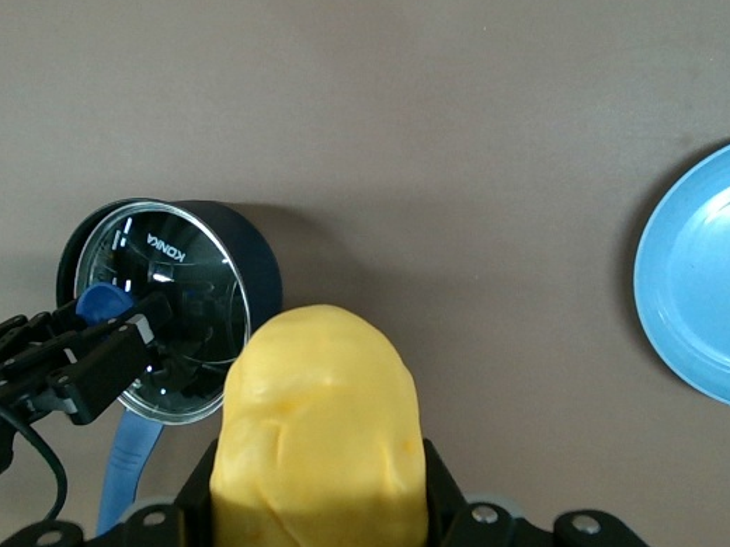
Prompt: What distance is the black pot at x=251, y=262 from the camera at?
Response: 0.423 metres

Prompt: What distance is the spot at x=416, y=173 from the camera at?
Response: 0.430 metres

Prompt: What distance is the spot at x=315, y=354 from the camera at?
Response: 0.130 metres

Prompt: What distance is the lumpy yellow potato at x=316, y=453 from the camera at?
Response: 0.121 metres

